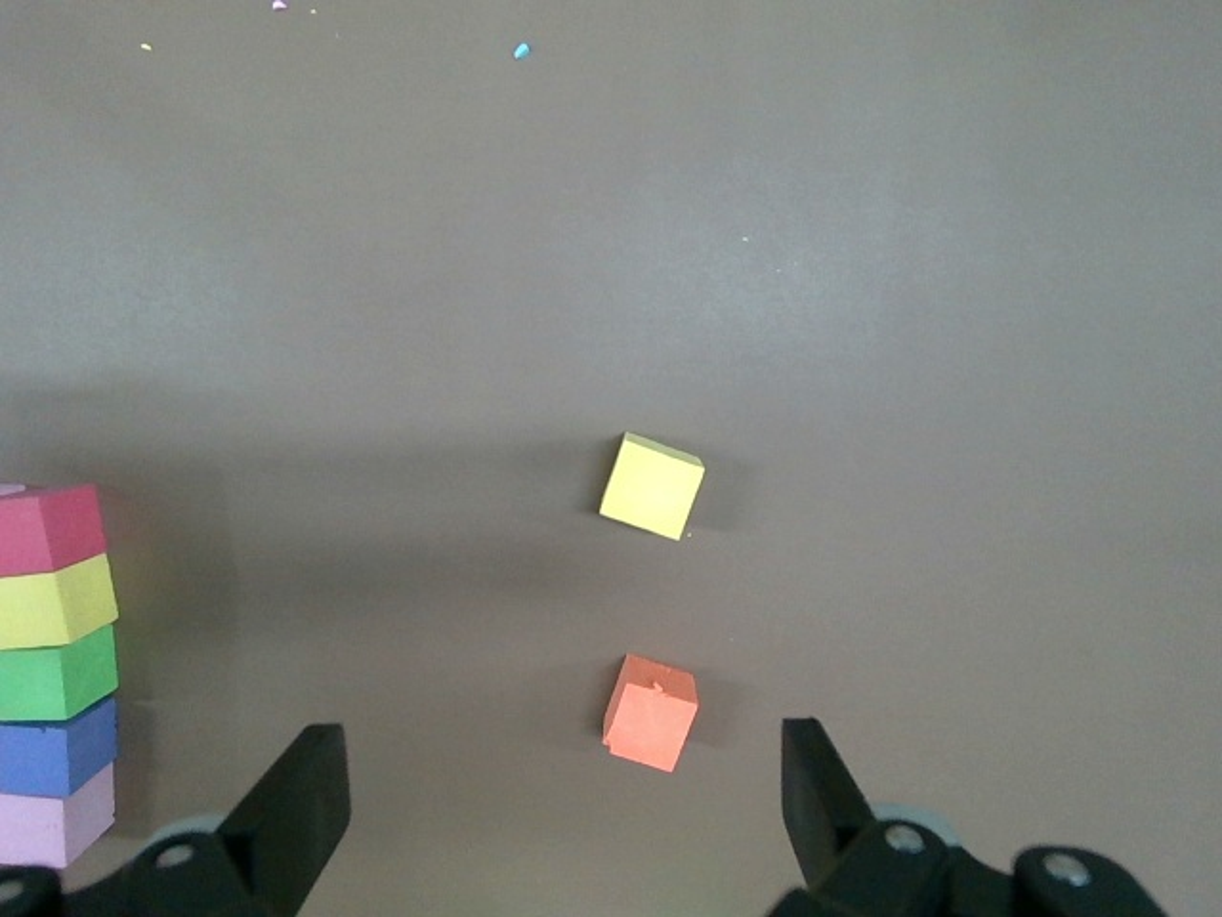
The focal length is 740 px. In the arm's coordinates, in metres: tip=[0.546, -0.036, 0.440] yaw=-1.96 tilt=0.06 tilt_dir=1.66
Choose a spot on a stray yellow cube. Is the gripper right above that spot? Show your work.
Stray yellow cube: pixel (655, 478)
Spot straight below the gripper: (621, 469)
Offset right in the image ≈ 0.026 m
Offset up in the image ≈ -0.007 m
Image right, in the arm's axes = (cos(yaw), sin(yaw)) = (cos(-1.96), sin(-1.96)) = (-0.379, -0.925)
Image up, in the arm's axes = (-sin(yaw), cos(yaw)) = (0.925, -0.379)
Move = offset right × image right + offset up × image up = 0.026 × (-0.379, -0.925) + (-0.007) × (0.925, -0.379) = (-0.016, -0.021) m
Target = tip + move = (0.546, -0.036) + (-0.016, -0.021) = (0.530, -0.057) m
Distance to move = √((-0.016)² + (-0.021)²) = 0.026 m
Lined up (within 0.02 m)? 0.026 ≥ 0.02, so no
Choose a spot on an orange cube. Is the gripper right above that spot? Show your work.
Orange cube: pixel (652, 711)
Spot straight below the gripper: (621, 469)
Offset right in the image ≈ 0.021 m
Offset up in the image ≈ -0.190 m
Image right, in the arm's axes = (cos(yaw), sin(yaw)) = (cos(-1.96), sin(-1.96)) = (-0.379, -0.925)
Image up, in the arm's axes = (-sin(yaw), cos(yaw)) = (0.925, -0.379)
Move = offset right × image right + offset up × image up = 0.021 × (-0.379, -0.925) + (-0.190) × (0.925, -0.379) = (-0.184, 0.053) m
Target = tip + move = (0.546, -0.036) + (-0.184, 0.053) = (0.362, 0.017) m
Distance to move = √((-0.184)² + 0.053²) = 0.191 m
Lined up (within 0.02 m)? 0.191 ≥ 0.02, so no
